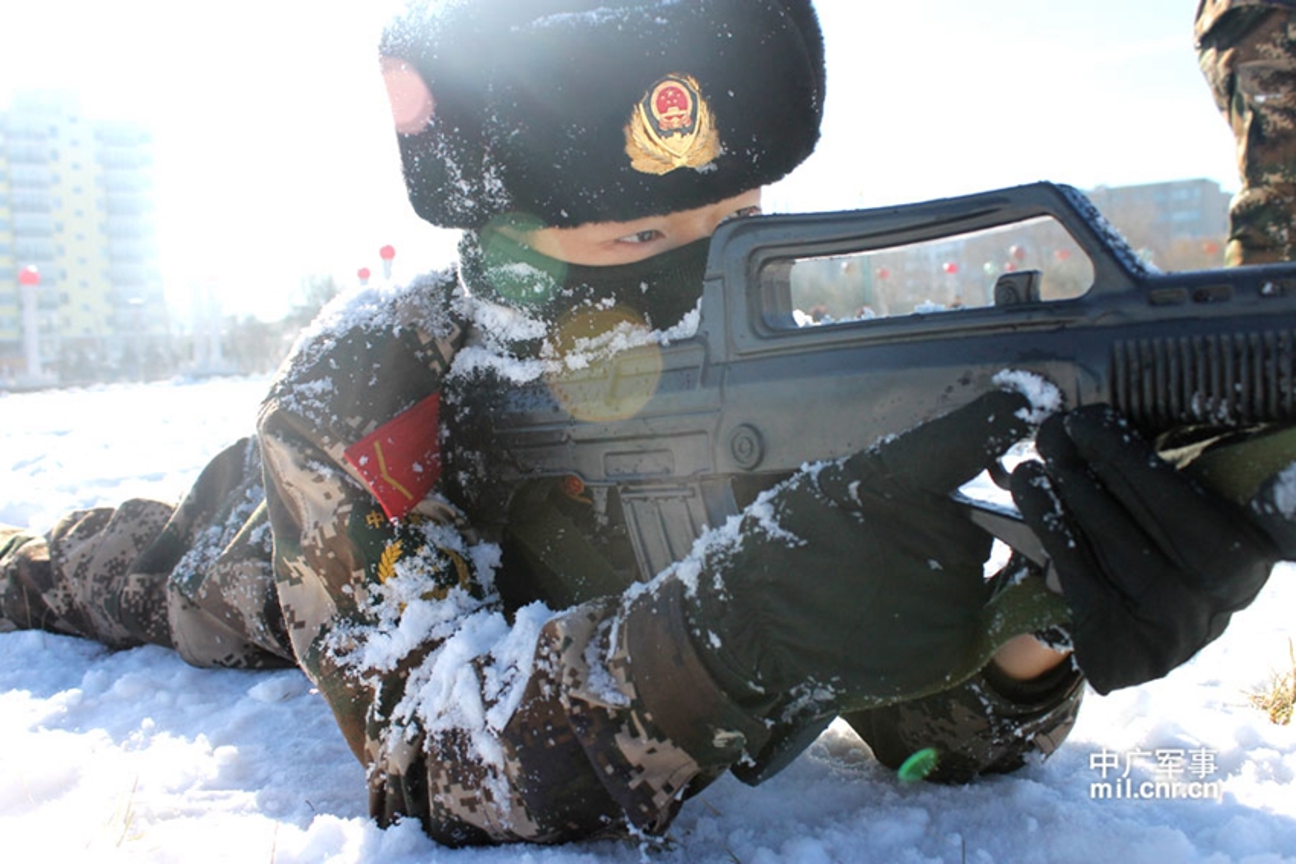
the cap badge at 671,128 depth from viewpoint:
87.0 centimetres
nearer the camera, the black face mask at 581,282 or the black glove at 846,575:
the black glove
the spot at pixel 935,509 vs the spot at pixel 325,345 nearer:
the spot at pixel 935,509
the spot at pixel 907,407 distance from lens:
73.2 centimetres
